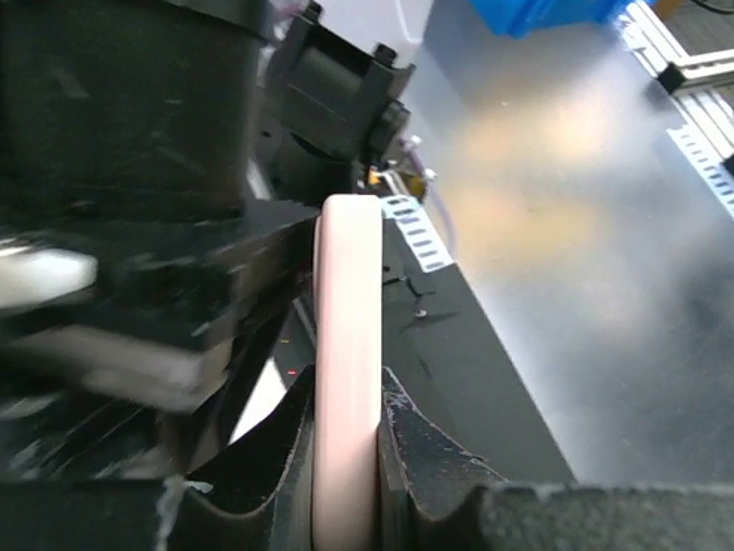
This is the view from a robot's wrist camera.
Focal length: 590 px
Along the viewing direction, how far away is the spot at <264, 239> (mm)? approx. 99 mm
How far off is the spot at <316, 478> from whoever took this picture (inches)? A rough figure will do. approx. 4 in
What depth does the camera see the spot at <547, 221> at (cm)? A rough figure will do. approx. 53 cm
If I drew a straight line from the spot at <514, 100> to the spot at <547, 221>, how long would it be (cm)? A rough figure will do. approx. 14 cm
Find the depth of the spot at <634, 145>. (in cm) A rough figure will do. approx. 62 cm
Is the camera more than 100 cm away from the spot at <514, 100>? no
